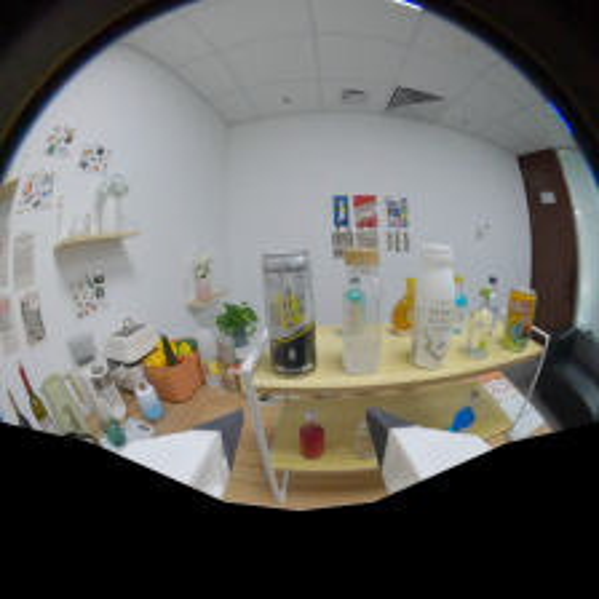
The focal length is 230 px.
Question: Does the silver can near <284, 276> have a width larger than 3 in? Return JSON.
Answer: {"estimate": false}

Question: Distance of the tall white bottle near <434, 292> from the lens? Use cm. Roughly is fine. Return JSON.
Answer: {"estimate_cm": 23}

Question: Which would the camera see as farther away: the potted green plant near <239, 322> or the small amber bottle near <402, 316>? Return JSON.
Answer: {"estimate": "potted green plant"}

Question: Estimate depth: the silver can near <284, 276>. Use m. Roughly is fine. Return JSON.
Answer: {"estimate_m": 0.23}

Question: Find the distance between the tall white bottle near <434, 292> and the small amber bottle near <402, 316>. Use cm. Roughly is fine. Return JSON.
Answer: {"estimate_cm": 13}

